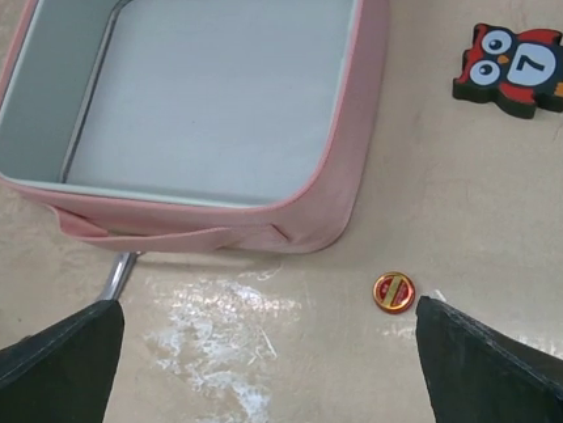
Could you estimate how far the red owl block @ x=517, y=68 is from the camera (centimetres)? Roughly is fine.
The depth is 33 centimetres.

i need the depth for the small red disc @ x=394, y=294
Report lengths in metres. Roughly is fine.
The depth is 0.32 metres.

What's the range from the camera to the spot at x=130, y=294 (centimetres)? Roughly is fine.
It's about 38 centimetres away.

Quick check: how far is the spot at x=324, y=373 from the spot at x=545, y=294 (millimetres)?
About 140 millimetres.

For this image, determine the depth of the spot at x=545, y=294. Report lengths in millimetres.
That's 300 millimetres.

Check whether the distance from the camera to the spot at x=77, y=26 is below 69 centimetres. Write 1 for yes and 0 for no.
1

